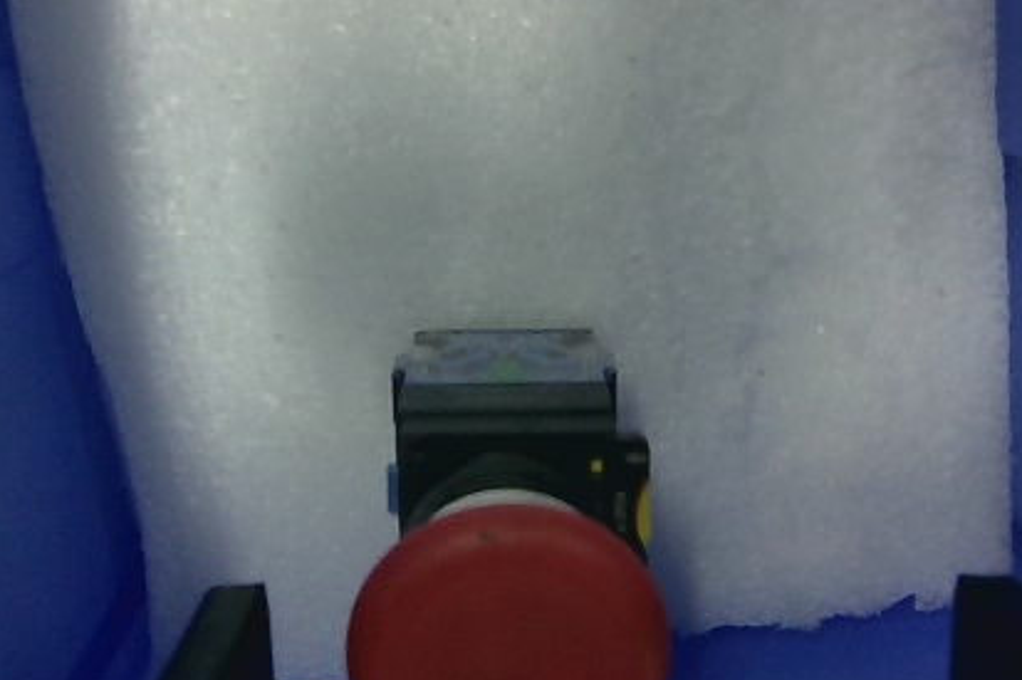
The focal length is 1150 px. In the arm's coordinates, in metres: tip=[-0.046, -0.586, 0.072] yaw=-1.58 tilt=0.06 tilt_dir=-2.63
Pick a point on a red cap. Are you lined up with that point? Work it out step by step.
Red cap: pixel (511, 641)
Going straight down, the gripper lands at: (603, 610)
Error right in the picture ≈ -0.013 m
Error up in the picture ≈ 0.011 m, after correcting for the viewing angle (in raw pixels, the point is below the landing spot)
Picture right, in the arm's axes = (cos(yaw), sin(yaw)) = (cos(-1.58), sin(-1.58)) = (-0.009, -1.000)
Picture up, in the arm's axes = (-sin(yaw), cos(yaw)) = (1.000, -0.009)
Move = error right × picture right + error up × picture up = -0.013 × (-0.009, -1.000) + 0.011 × (1.000, -0.009) = (0.011, 0.013) m
New position = tip + move = (-0.046, -0.586) + (0.011, 0.013) = (-0.035, -0.573) m
Distance to move = √(0.011² + 0.013²) = 0.017 m
Lined up (within 0.02 m)? 0.017 < 0.02, so yes
